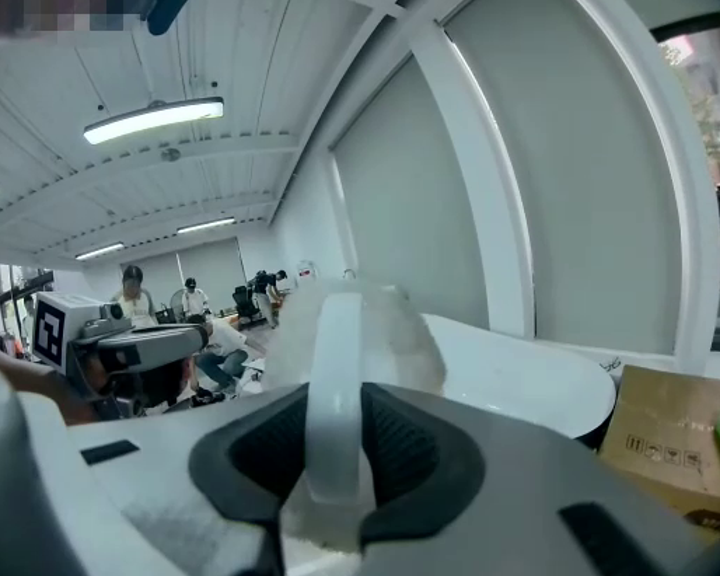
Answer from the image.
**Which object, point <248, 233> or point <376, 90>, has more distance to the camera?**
point <248, 233>

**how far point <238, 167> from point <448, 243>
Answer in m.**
3.00 m

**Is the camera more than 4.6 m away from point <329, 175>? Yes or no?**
no

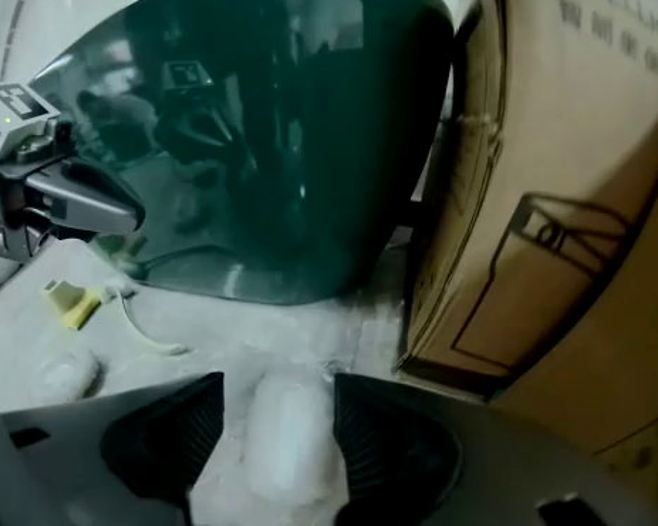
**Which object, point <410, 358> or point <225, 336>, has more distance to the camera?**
point <225, 336>

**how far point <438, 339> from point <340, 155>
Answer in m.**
0.26 m

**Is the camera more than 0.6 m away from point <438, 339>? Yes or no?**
no

